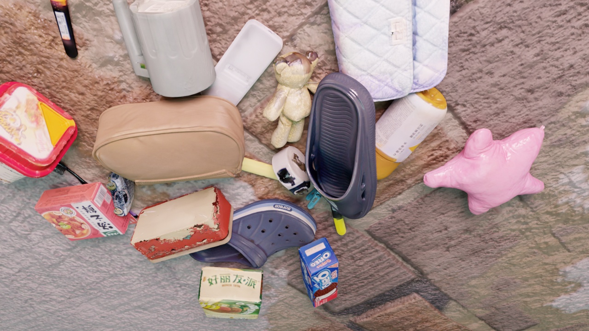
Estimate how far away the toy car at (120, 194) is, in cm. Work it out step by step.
Edges: (120, 175), (120, 216)
True size across the view ≈ 6.9 cm
Size in pixels = 216 − 175 = 41 px
Focal length ≈ 420 px
Depth = focal length × true size ÷ size in pixels = 420 × 6.9 ÷ 41 = 70.7 cm
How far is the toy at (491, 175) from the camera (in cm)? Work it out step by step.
Edges: (424, 183), (543, 183)
True size across the view ≈ 18.8 cm
Size in pixels = 543 − 424 = 119 px
Depth = focal length × true size ÷ size in pixels = 420 × 18.8 ÷ 119 = 66.4 cm
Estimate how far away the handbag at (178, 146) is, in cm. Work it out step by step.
Edges: (92, 151), (244, 137)
True size across the view ≈ 22.0 cm
Size in pixels = √((244 − 92)² + (151 − 137)²) = 153 px
Depth = focal length × true size ÷ size in pixels = 420 × 22.0 ÷ 153 = 60.4 cm
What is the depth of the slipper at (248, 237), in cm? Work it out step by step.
Edges: (196, 260), (302, 208)
True size across the view ≈ 21.5 cm
Size in pixels = √((302 − 196)² + (260 − 208)²) = 118 px
Depth = focal length × true size ÷ size in pixels = 420 × 21.5 ÷ 118 = 76.5 cm
